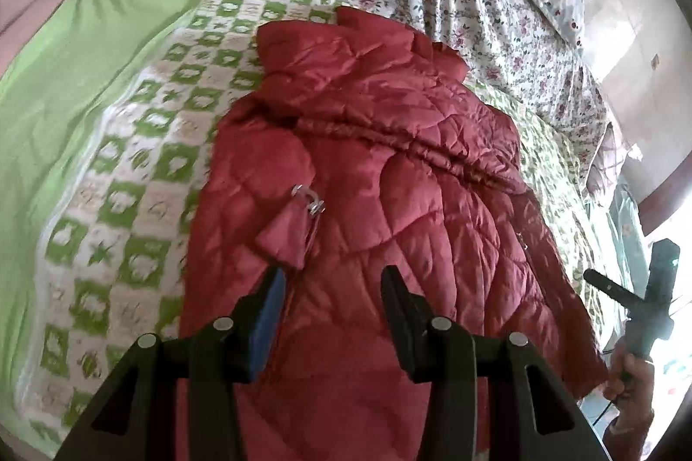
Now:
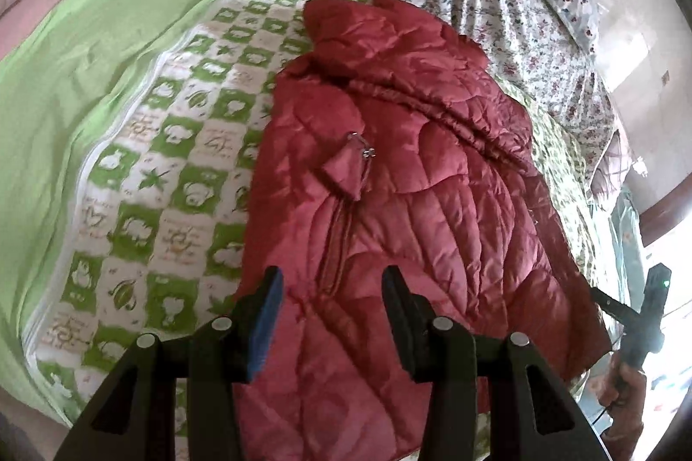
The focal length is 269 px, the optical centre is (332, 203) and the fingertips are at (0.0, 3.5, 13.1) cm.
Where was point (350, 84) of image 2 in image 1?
[298, 124]
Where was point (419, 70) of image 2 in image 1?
[380, 96]
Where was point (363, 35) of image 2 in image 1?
[313, 63]
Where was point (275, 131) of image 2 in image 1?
[208, 198]
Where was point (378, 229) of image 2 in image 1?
[326, 298]
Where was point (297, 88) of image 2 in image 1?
[237, 138]
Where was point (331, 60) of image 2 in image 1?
[273, 100]
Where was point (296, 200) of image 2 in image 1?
[226, 283]
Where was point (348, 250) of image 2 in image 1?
[289, 328]
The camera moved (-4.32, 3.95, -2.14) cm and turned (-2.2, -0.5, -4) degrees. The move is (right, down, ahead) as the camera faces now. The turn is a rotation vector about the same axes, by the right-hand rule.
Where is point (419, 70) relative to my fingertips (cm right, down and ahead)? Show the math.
Match in image 1: (380, 96)
Lens distortion: too large to triangulate
Estimated depth ≈ 27.6 cm
Right of the camera ≈ 10.2 cm
Down from the camera ≈ -15.7 cm
From the fingertips = (right, down, depth) - fingertips = (10.2, -15.7, 27.6) - (0.0, 3.5, 13.1) = (10.2, -19.2, 14.5) cm
Would the fingertips close on that exact spot? no
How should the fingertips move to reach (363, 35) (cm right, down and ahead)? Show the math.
Match in image 1: (313, 63)
Lens distortion: too large to triangulate
Estimated depth ≈ 26.6 cm
Right of the camera ≈ 3.6 cm
Down from the camera ≈ -19.5 cm
From the fingertips = (right, down, depth) - fingertips = (3.6, -19.5, 26.6) - (0.0, 3.5, 13.1) = (3.6, -23.0, 13.5) cm
Would the fingertips close on that exact spot? no
